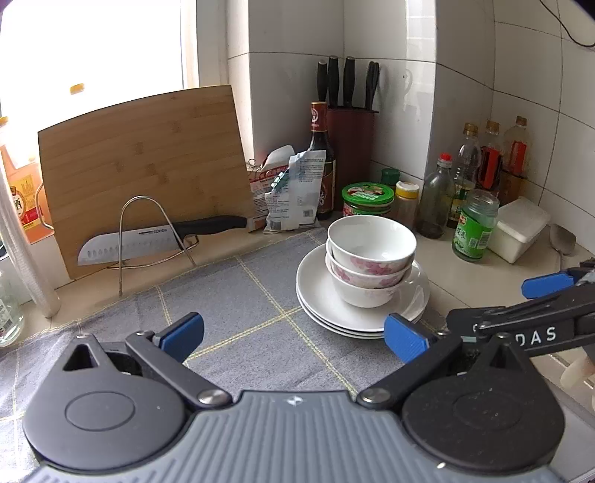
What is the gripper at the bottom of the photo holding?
The gripper isn't holding anything; its jaws are open and empty.
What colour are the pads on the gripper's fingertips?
The pads on the gripper's fingertips are blue.
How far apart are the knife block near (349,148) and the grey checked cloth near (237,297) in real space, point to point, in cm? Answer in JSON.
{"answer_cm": 37.6}
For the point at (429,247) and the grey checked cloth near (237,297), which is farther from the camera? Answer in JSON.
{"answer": "point at (429,247)"}
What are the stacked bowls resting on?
The stacked bowls are resting on white plates.
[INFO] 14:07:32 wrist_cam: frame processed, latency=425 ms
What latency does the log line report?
425 ms
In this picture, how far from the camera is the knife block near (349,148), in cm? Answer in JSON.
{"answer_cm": 54.7}
